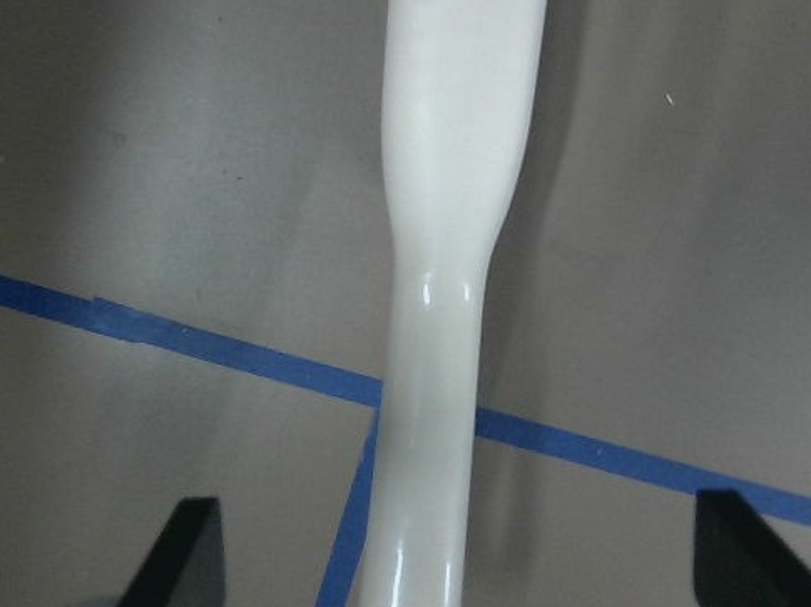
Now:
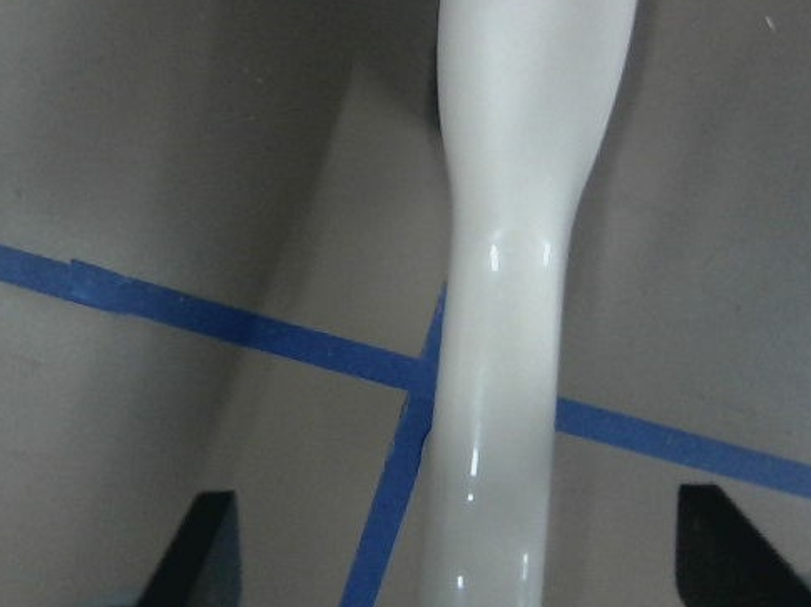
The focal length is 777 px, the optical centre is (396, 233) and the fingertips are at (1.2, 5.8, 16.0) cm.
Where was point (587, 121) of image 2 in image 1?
[495, 188]
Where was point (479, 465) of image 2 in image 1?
[410, 471]
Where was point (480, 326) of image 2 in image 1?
[413, 355]
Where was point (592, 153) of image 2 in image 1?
[502, 213]
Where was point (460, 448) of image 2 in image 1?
[396, 456]
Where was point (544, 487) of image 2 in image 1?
[462, 496]
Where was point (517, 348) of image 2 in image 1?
[442, 375]
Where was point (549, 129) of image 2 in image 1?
[465, 194]
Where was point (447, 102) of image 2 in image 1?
[387, 173]
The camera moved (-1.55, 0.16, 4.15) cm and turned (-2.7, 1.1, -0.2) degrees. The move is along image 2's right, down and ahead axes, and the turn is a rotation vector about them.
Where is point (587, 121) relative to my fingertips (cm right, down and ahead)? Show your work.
In image 1: (495, 188)
Lens distortion: small
Without the rotation = (495, 188) rotated by (2.7, -1.1, 0.2) degrees = (480, 152)
Disparity in x = 480 - 587 = -107 px
Pixels from centre = 480 - 396 = 84 px
Depth = (focal length * move right - pixels from centre * move ahead) / disparity = (777 * (-1.55) - 84 * 4.15) / (-107) = (-1204.35 - 348.6) / (-107) = -1552.95 / (-107) = 14.5 cm
Right of the camera = (x - centre x) * depth / focal length = (587 - 396) * 14.5 / 777 = 3.6 cm
Down from the camera = (y - centre y) * depth / focal length = (121 - 233) * 14.5 / 777 = -2.1 cm
From the fingertips = (right, down, depth) - fingertips = (3.6, -2.1, 14.5) - (1.2, 5.8, 16.0) = (2.4, -7.9, -1.5) cm
Between the fingers? no
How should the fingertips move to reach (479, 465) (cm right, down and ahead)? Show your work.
In image 1: (410, 471)
Lens distortion: small
Without the rotation = (410, 471) rotated by (2.7, -1.1, 0.2) degrees = (394, 431)
Disparity in x = 394 - 479 = -85 px
Pixels from centre = 394 - 396 = -2 px
Depth = (focal length * move right - pixels from centre * move ahead) / disparity = (777 * (-1.55) - (-2) * 4.15) / (-85) = (-1204.35 - (-8.3)) / (-85) = -1196.05 / (-85) = 14.1 cm
Right of the camera = (x - centre x) * depth / focal length = (479 - 396) * 14.1 / 777 = 1.5 cm
Down from the camera = (y - centre y) * depth / focal length = (465 - 233) * 14.1 / 777 = 4.2 cm
From the fingertips = (right, down, depth) - fingertips = (1.5, 4.2, 14.1) - (1.2, 5.8, 16.0) = (0.3, -1.6, -1.9) cm
Between the fingers? maybe
